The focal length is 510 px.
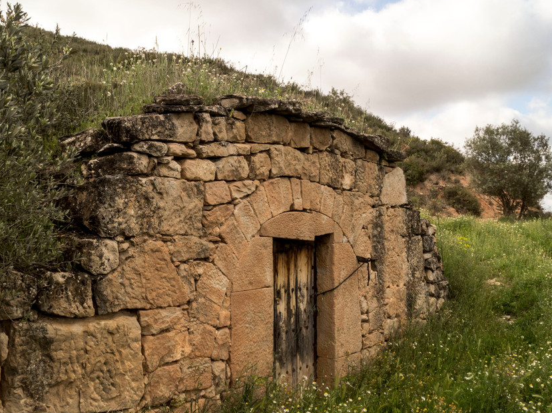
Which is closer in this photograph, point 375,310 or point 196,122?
point 196,122

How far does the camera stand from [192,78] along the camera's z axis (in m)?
4.53

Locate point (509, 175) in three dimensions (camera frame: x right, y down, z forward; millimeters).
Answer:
(7801, -1024, 17362)

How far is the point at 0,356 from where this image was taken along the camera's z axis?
2.77 metres

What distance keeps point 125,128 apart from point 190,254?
101 centimetres

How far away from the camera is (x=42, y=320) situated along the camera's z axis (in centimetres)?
294

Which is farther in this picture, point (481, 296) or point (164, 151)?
point (481, 296)

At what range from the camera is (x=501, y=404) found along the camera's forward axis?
4.67 meters

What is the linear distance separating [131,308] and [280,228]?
161cm

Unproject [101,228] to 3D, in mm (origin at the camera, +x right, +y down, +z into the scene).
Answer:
(-1130, 140, 3263)

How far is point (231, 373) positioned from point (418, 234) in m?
3.59

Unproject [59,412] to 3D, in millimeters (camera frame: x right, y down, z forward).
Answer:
(-1287, 1225, 2947)

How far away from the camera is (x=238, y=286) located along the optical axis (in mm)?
4072

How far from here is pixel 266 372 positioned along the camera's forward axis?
431cm

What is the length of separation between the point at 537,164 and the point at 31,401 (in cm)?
1810

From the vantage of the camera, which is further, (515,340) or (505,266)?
(505,266)

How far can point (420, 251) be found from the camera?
665cm

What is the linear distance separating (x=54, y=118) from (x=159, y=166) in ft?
2.50

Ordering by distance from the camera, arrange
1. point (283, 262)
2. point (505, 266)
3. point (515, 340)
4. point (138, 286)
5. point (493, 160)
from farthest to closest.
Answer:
point (493, 160) > point (505, 266) > point (515, 340) > point (283, 262) > point (138, 286)

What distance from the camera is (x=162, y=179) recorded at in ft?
11.8

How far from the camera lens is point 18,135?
271cm

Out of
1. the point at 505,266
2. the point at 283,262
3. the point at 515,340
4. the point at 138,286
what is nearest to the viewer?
the point at 138,286

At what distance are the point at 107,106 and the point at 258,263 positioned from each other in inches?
73.2
